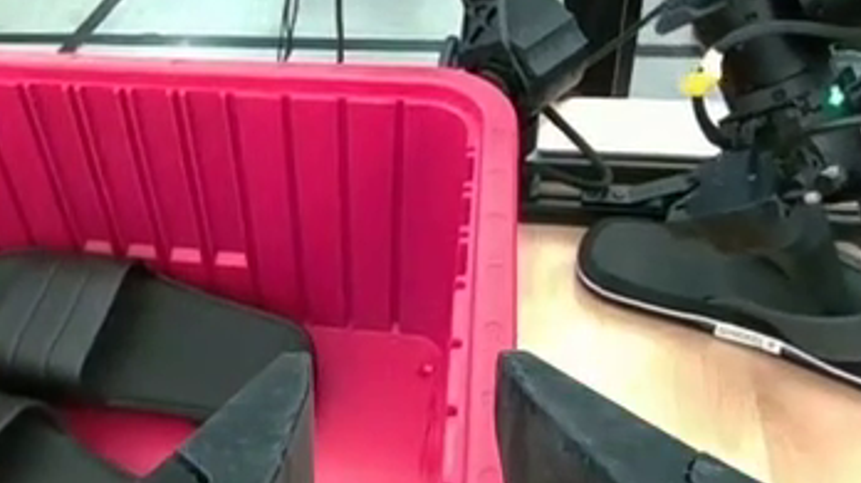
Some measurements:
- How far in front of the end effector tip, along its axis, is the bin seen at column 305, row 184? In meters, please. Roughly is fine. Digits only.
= 0.37
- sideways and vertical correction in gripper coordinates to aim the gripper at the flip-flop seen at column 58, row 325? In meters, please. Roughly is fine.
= left: 0.18 / down: 0.16
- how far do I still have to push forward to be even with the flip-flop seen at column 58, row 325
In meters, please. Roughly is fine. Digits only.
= 0.34
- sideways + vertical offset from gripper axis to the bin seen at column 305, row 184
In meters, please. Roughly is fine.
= left: 0.03 / down: 0.08
